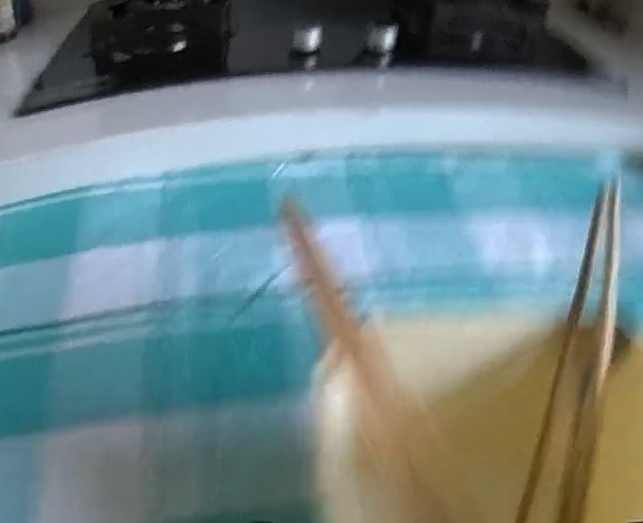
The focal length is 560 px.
camera-to-surface at (396, 288) distance (cm):
42
the surface at (107, 368) z distance from camera (cm):
36
the surface at (62, 138) observed depth (cm):
49
